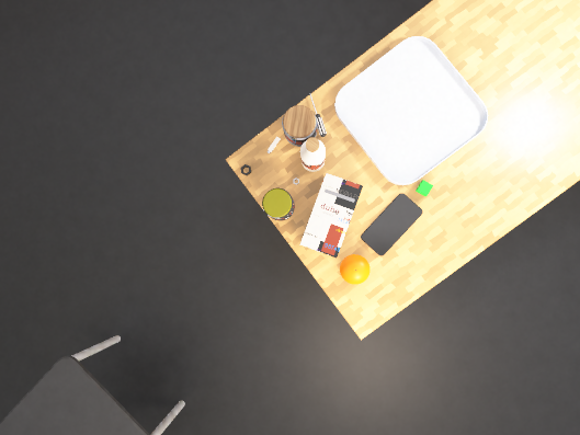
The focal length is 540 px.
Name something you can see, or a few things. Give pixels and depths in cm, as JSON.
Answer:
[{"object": "phone", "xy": [391, 224], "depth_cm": 139.0}, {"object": "jar", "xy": [299, 125], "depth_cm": 130.8}, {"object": "tray", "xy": [410, 111], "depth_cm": 140.8}, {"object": "box", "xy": [331, 215], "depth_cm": 134.5}]

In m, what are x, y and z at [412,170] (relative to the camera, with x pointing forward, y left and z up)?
(1.400, -0.312, 0.120)

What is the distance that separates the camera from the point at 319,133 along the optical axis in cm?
141.0

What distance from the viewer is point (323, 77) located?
224.0 cm

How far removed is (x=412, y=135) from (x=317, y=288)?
37.74 inches

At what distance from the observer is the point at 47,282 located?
2254 millimetres

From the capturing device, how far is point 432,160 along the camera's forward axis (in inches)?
55.07

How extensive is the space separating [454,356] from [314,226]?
1.130 m

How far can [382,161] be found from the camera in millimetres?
1405

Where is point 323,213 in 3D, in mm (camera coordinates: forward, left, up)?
(1346, -84, 11)

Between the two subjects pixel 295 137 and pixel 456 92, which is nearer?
pixel 295 137

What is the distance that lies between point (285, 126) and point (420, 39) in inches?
16.91

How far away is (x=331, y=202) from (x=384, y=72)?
0.370 metres

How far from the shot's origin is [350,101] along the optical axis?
141.7 cm

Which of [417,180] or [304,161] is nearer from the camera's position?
[304,161]

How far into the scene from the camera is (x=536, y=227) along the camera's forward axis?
2169 millimetres

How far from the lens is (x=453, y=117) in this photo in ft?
4.599
